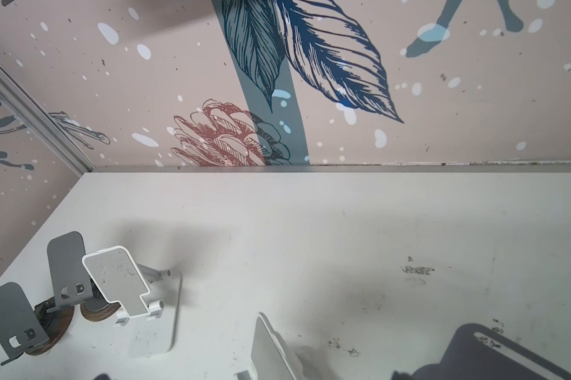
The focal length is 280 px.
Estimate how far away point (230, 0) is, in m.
0.35
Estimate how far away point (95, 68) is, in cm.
51.6
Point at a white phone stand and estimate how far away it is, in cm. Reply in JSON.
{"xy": [145, 289], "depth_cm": 34.9}
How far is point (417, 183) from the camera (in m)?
0.38
